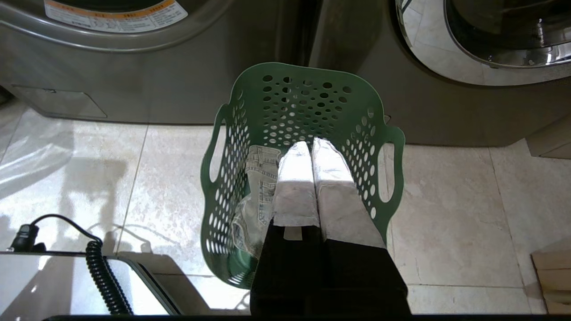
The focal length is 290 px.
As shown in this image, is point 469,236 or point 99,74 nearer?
point 99,74

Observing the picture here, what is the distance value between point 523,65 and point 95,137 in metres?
0.959

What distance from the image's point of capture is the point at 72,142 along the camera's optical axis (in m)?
0.743

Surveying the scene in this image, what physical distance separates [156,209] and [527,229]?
3.181 feet

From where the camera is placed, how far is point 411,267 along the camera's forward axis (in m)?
0.694

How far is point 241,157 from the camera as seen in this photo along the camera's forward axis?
2.061 feet

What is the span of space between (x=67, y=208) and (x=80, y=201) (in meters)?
0.031

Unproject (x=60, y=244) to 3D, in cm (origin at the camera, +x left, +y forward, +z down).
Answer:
(50.9, 64.4, 19.3)

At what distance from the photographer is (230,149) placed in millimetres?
507

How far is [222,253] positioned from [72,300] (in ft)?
0.724

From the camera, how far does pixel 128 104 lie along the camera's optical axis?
684 millimetres

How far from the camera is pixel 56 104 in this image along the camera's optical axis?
2.257 feet

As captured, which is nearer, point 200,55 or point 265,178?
point 200,55

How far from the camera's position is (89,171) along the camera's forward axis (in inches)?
28.20

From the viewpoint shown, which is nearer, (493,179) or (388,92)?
(388,92)

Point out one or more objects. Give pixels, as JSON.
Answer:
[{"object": "coiled cable", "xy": [103, 271]}]

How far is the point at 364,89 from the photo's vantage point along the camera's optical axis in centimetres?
53.1

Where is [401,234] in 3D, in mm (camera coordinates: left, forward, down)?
(-293, 724, 191)
